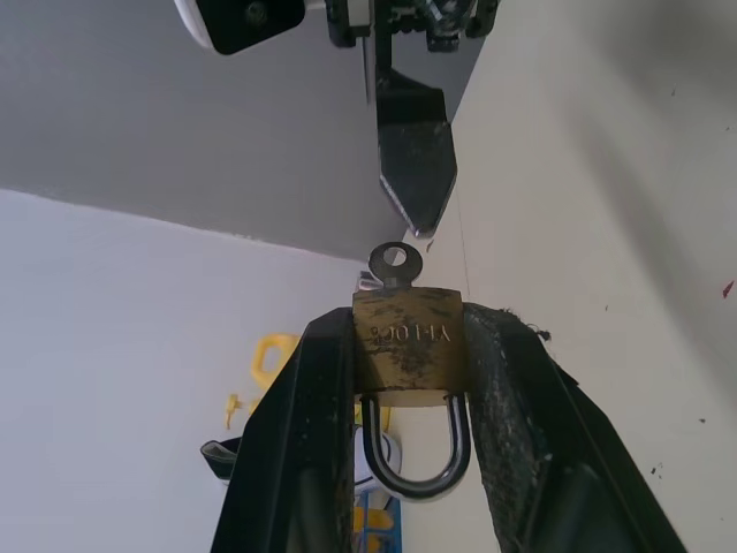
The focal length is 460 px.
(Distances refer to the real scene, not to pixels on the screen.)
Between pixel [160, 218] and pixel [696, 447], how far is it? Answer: 35.6 inches
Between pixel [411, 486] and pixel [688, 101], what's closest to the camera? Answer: pixel [411, 486]
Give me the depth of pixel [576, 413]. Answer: 2.5 inches
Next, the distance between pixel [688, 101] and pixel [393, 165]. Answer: 7.1 inches
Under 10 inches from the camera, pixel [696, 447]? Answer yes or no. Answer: yes
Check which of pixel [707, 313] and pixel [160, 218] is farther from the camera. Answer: pixel [160, 218]
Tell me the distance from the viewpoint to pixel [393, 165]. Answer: 5.6 inches
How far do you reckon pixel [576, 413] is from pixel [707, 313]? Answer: 6.6 inches
